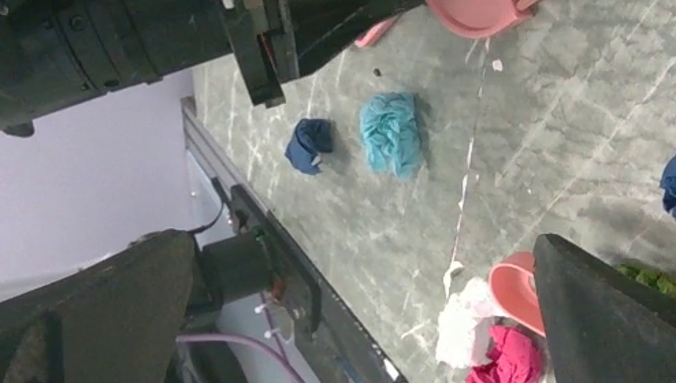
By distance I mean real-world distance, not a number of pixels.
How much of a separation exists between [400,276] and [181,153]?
1.744ft

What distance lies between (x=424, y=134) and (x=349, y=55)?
0.293ft

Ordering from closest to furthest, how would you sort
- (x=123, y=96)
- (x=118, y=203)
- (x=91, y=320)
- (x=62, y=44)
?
1. (x=91, y=320)
2. (x=62, y=44)
3. (x=123, y=96)
4. (x=118, y=203)

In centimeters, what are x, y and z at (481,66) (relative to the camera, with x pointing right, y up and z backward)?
(7.0, 6.1, -28.2)

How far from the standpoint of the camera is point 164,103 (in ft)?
2.651

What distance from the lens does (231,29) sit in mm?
233

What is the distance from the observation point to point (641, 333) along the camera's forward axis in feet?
0.276

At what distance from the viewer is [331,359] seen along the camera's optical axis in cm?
54.8

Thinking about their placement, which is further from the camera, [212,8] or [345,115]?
[345,115]

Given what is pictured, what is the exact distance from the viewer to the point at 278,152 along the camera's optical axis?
0.549 meters

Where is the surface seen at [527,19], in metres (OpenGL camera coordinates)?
(0.082, 0.074, -0.248)

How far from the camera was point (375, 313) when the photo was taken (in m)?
0.456

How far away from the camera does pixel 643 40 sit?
20.2 centimetres

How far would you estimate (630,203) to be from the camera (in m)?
0.225

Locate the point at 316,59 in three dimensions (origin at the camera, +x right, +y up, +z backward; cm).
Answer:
(-1.0, 6.7, -29.8)

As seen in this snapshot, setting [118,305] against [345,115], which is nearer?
[118,305]

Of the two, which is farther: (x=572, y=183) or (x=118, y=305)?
(x=572, y=183)

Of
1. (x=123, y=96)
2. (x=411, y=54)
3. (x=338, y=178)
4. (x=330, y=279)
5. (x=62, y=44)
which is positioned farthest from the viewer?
(x=123, y=96)

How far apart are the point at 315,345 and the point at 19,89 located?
403 mm

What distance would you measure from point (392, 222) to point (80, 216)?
1.863ft

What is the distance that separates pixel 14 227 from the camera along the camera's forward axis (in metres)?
0.782

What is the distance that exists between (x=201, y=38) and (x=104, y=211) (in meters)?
0.652

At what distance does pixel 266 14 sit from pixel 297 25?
3.8cm
